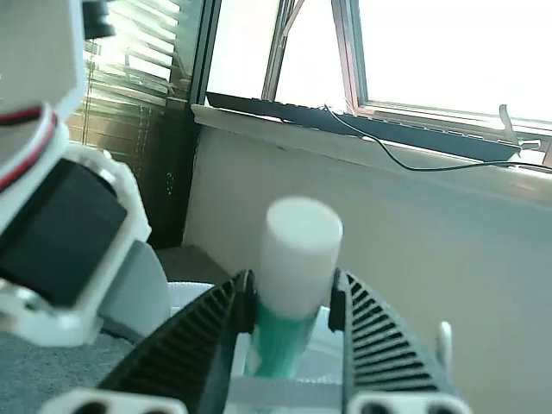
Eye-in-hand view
> Please report the distance between the lens and point x=497, y=161. I need it in inches.
14.5
> Please report the distance between the lens and point x=388, y=43. I need it in inches.
33.9
> Please report the distance between the lens and point x=303, y=178. I need it in inches.
21.8
> Please report the distance between the lens and point x=194, y=76. I need it in inches.
27.4
> Please report the distance between the lens and point x=228, y=316. I need it in inches.
4.1
